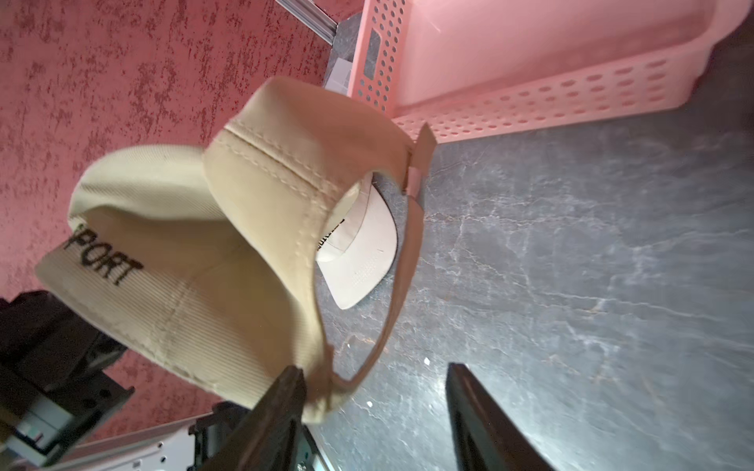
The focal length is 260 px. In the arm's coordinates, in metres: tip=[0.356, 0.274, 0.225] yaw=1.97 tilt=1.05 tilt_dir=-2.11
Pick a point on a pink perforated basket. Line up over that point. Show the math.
Pink perforated basket: at (477, 67)
Where the gripper would land: (545, 347)
Error right in the picture: about -0.017 m
Error up in the picture: about 0.294 m
Picture right, in the arm's axes = (cos(yaw), sin(yaw)) = (cos(1.97), sin(1.97)) = (-0.389, 0.921)
Picture up, in the arm's axes = (-sin(yaw), cos(yaw)) = (-0.921, -0.389)
Move = error right * picture right + error up * picture up = -0.017 * (-0.389, 0.921) + 0.294 * (-0.921, -0.389) = (-0.264, -0.130) m
Goal = tip + move = (0.356, 0.274) + (-0.264, -0.130) = (0.092, 0.144) m
Distance to move = sqrt((-0.264)^2 + (-0.130)^2) = 0.294 m
Lined up to begin with (within 0.02 m)? 0.294 >= 0.02, so no
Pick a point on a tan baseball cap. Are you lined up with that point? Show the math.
Tan baseball cap: at (182, 265)
Where the gripper would land: (545, 347)
Error right in the picture: about -0.078 m
Error up in the picture: about 0.042 m
Picture right, in the arm's axes = (cos(yaw), sin(yaw)) = (cos(1.97), sin(1.97)) = (-0.389, 0.921)
Picture up, in the arm's axes = (-sin(yaw), cos(yaw)) = (-0.921, -0.389)
Move = error right * picture right + error up * picture up = -0.078 * (-0.389, 0.921) + 0.042 * (-0.921, -0.389) = (-0.008, -0.088) m
Goal = tip + move = (0.356, 0.274) + (-0.008, -0.088) = (0.348, 0.186) m
Distance to move = sqrt((-0.008)^2 + (-0.088)^2) = 0.088 m
Lined up (within 0.02 m)? 0.088 >= 0.02, so no
